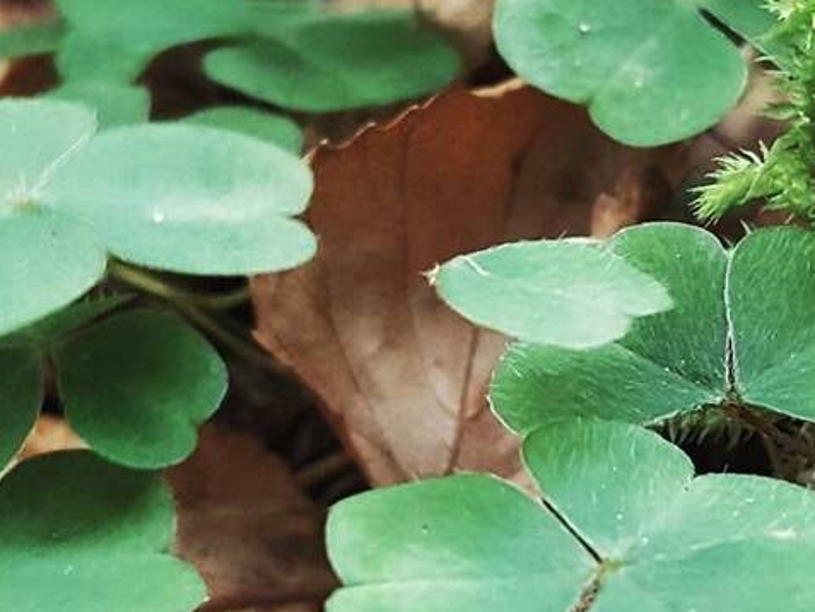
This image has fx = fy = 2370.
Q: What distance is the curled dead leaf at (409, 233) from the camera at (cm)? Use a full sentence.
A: The range from the camera to the curled dead leaf at (409, 233) is 18.3 centimetres.
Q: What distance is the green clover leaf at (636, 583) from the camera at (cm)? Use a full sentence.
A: The range from the camera to the green clover leaf at (636, 583) is 13.7 centimetres.
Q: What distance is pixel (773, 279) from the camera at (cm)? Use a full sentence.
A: The range from the camera to pixel (773, 279) is 15.7 centimetres.
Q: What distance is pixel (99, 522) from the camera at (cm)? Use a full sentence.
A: The range from the camera to pixel (99, 522) is 16.2 centimetres.
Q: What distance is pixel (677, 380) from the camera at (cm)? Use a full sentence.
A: The range from the camera to pixel (677, 380) is 15.4 centimetres.
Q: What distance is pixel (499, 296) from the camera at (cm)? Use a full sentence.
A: The range from the camera to pixel (499, 296) is 14.8 centimetres.
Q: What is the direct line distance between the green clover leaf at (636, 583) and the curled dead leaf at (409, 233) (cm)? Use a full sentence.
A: The vector from the green clover leaf at (636, 583) to the curled dead leaf at (409, 233) has a length of 5.3 centimetres.
